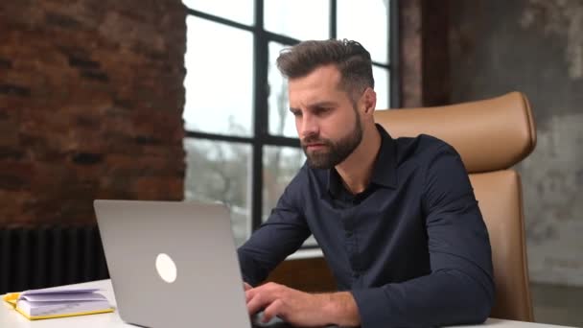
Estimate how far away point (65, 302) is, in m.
1.20
